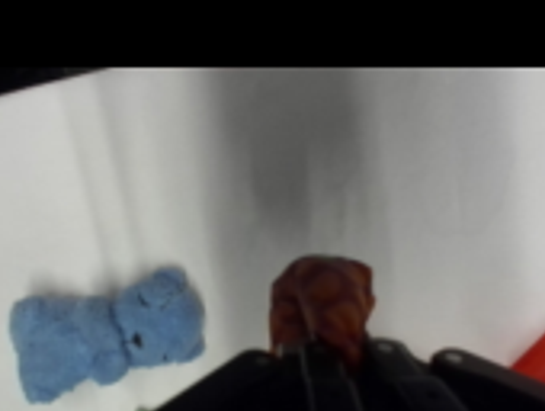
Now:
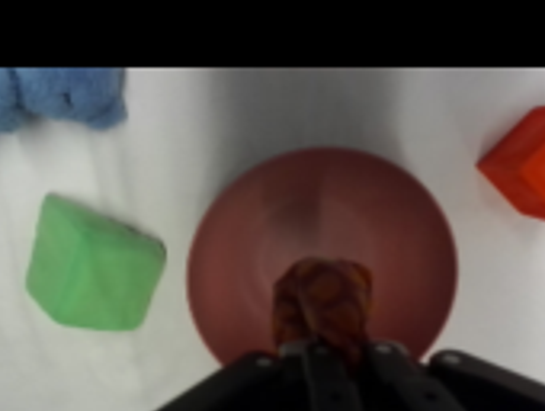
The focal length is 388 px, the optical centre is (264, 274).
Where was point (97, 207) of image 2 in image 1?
out of view
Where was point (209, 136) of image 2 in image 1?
hidden
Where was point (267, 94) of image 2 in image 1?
hidden
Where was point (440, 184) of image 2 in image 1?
hidden
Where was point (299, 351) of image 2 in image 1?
on the gripper
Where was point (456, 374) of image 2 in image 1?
on the gripper
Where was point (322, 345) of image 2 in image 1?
on the gripper
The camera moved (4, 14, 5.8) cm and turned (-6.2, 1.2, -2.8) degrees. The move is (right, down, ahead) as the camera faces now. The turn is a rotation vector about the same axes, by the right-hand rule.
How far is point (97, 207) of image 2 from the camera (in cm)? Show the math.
Same point in image 1: out of view, so can't triangulate
Estimated depth ≈ 30.3 cm
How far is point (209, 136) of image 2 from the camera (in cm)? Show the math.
Same point in image 1: hidden, so can't triangulate
Estimated depth ≈ 28.7 cm
